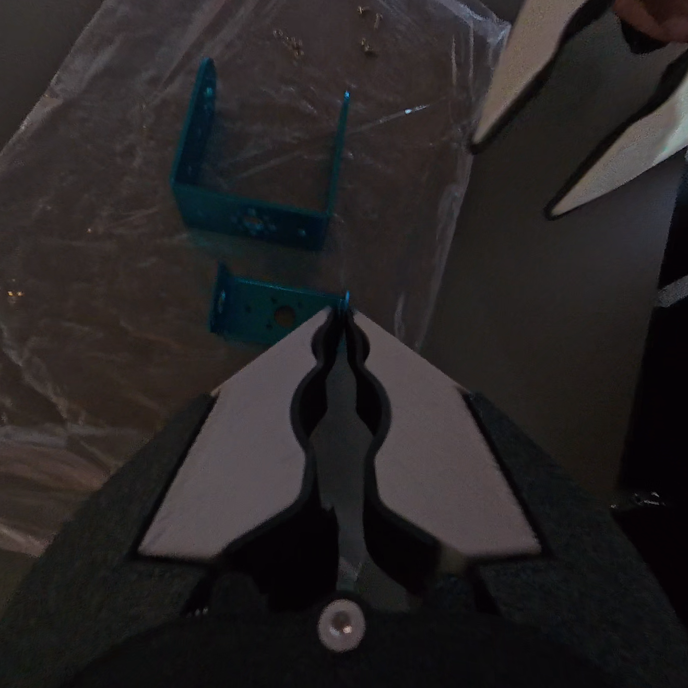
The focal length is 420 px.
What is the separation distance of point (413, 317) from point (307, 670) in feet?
0.447

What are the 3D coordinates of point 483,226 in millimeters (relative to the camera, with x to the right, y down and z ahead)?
(62, -52, 189)

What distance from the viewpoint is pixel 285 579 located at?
0.137m

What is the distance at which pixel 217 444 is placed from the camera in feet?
0.269

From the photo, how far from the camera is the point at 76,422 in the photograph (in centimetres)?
14.0

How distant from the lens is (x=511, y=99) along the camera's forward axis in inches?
4.91

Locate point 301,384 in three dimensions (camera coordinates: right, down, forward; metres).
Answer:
(-0.010, 0.010, 0.098)

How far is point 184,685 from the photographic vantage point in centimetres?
4.6

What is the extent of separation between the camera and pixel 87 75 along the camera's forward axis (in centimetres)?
17.5

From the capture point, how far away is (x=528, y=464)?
7.8 cm

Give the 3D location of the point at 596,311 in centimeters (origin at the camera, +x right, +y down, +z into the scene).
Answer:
(11.3, -1.4, 18.7)

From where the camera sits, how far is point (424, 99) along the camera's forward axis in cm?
20.2

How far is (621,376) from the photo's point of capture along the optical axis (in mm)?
180
